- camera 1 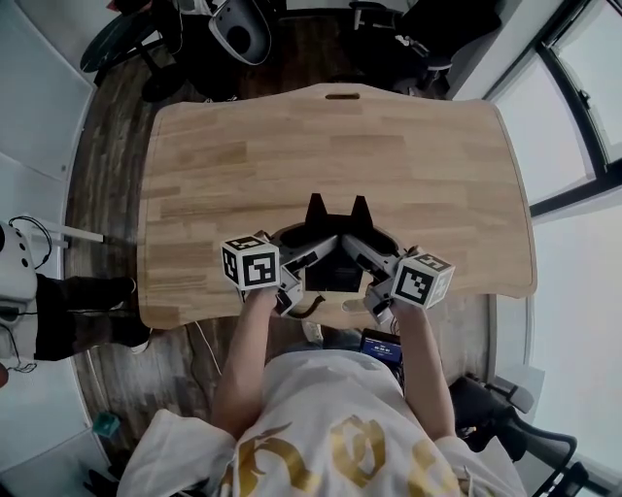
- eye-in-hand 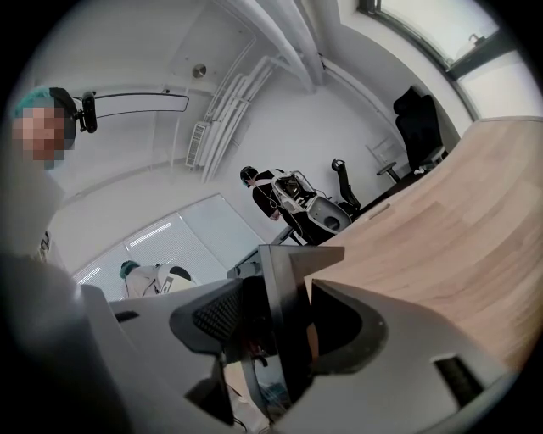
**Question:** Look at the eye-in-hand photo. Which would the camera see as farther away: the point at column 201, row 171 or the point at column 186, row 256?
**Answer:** The point at column 201, row 171

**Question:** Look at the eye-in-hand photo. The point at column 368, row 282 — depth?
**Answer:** 0.26 meters

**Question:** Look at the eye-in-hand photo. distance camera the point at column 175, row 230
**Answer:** 1.86 meters

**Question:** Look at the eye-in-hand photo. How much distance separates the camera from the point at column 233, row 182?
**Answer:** 2.82 meters

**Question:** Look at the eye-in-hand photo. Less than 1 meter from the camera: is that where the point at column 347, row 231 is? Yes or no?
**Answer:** Yes

